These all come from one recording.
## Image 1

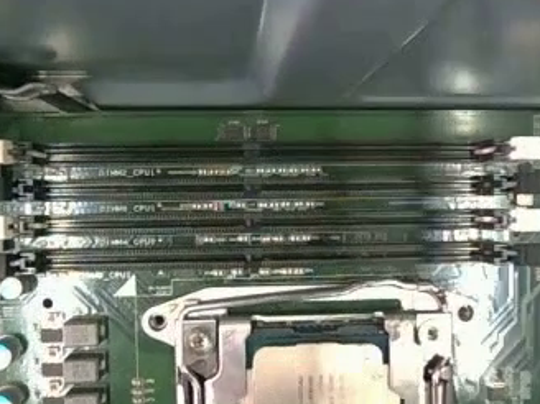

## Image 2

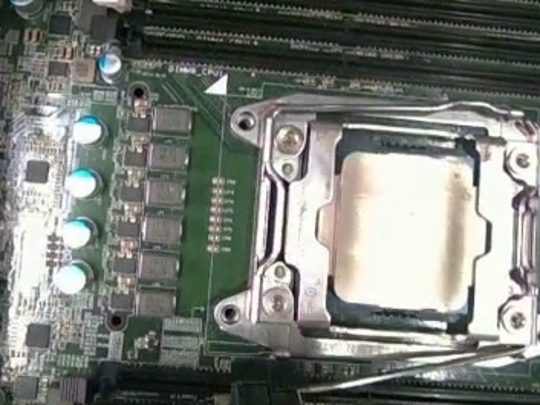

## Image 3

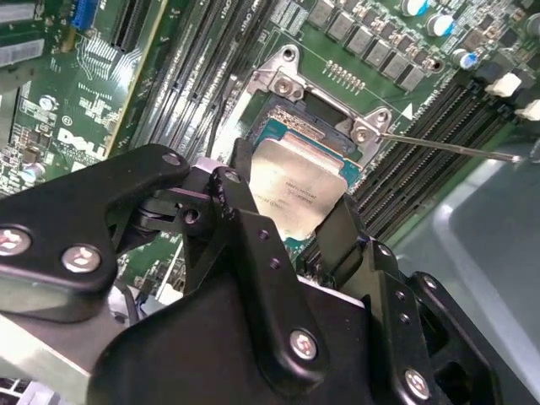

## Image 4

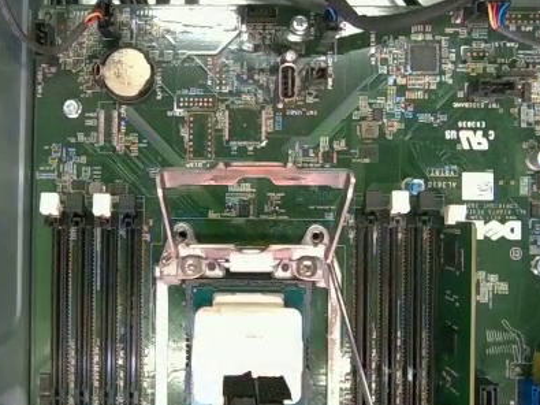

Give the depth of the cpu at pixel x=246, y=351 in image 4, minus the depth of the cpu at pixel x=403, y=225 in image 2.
39mm

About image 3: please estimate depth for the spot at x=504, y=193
166mm

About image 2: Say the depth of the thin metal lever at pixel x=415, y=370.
183mm

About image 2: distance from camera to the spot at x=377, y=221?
176mm

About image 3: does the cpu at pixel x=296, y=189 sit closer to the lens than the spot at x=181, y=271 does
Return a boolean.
true

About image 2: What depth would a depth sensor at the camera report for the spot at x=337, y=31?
181mm

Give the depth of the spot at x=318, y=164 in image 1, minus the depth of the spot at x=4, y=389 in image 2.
28mm

